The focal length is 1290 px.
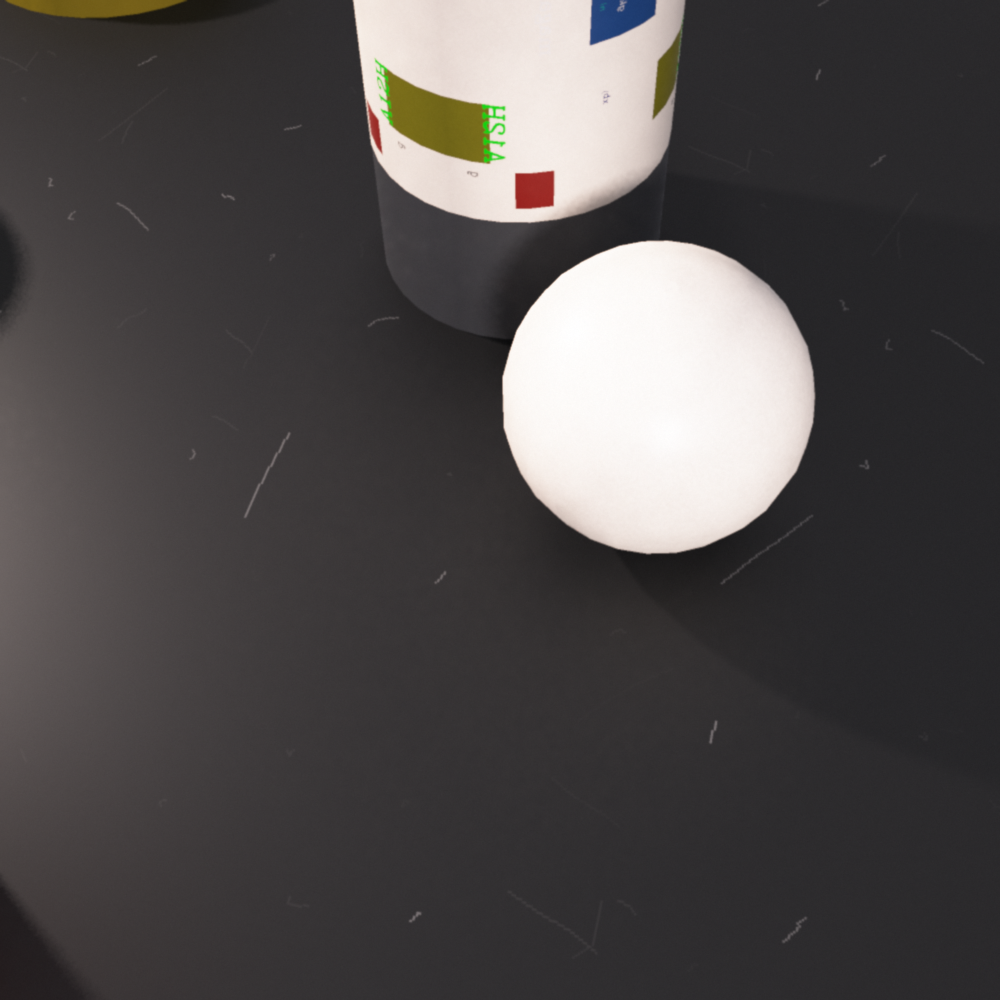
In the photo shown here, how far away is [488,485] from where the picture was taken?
307 millimetres

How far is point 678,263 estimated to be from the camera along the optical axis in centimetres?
25.7

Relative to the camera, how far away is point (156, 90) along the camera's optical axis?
0.400m

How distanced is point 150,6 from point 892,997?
36.7 centimetres

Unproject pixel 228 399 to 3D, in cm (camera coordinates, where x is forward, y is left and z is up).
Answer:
(32.5, 6.9, 2.5)

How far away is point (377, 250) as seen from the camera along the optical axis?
356mm

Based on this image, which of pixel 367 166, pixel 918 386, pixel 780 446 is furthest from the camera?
pixel 367 166

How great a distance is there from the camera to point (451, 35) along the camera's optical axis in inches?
10.45

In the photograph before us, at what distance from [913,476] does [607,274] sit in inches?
3.90

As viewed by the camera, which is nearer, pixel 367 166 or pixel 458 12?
pixel 458 12

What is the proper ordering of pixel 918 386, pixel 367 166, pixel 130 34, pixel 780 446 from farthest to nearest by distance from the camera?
pixel 130 34, pixel 367 166, pixel 918 386, pixel 780 446

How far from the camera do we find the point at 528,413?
0.856 feet

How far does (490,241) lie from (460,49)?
5.2 centimetres

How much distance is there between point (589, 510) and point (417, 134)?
98 millimetres

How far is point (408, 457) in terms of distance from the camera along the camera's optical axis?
1.026ft

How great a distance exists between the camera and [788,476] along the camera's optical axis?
0.267 meters

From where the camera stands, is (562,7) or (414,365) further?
(414,365)

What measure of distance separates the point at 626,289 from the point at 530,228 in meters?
0.059

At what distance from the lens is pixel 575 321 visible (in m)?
0.254

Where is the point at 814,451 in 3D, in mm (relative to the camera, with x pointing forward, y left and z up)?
(311, -76, 12)

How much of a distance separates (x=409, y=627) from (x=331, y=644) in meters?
0.017

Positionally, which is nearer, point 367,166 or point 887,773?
point 887,773

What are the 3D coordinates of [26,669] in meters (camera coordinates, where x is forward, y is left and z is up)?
(0.280, 0.103, -0.037)
